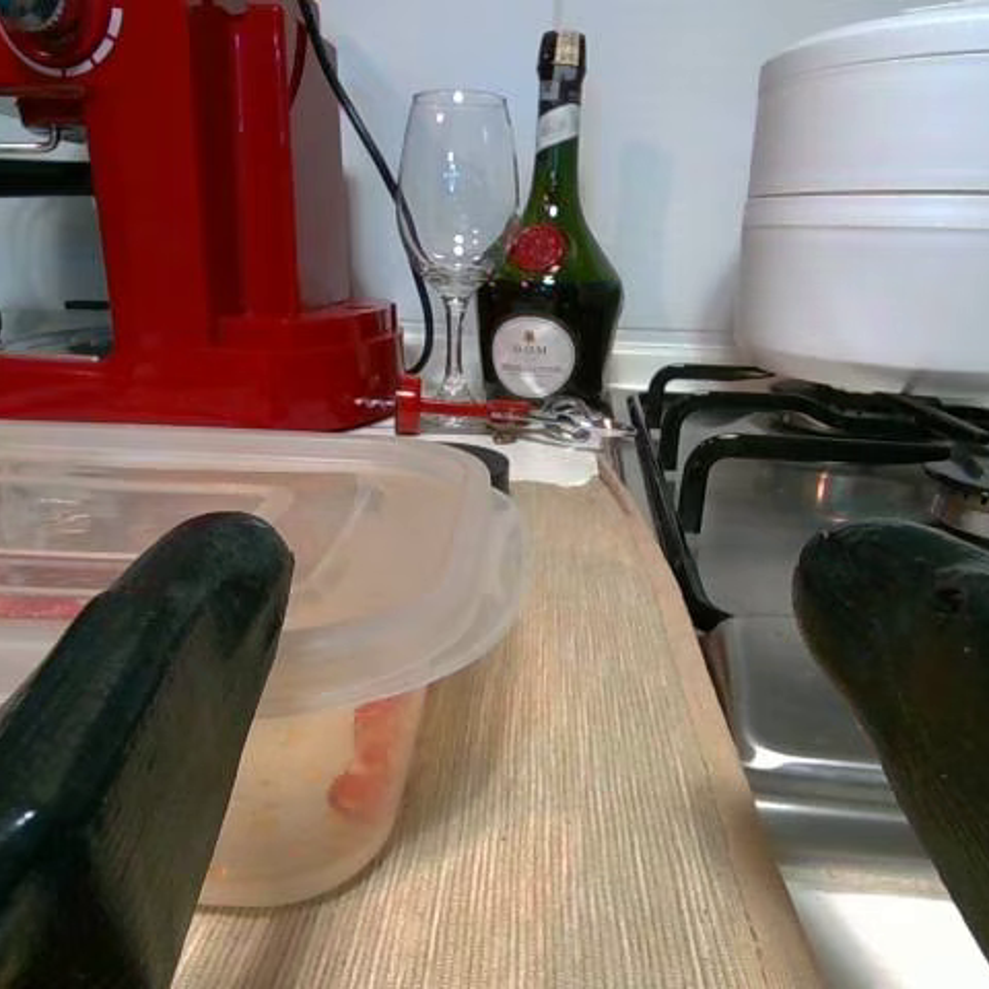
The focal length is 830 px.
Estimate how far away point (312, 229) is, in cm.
50.9
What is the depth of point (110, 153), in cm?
43.8
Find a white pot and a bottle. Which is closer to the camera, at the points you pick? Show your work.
White pot: at (950, 297), depth ≈ 38.3 cm
Bottle: at (549, 310), depth ≈ 51.6 cm
Compare the depths: 38.3 < 51.6
Closer to the camera: white pot
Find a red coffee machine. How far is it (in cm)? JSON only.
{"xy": [205, 108], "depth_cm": 43.4}
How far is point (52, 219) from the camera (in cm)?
62.9
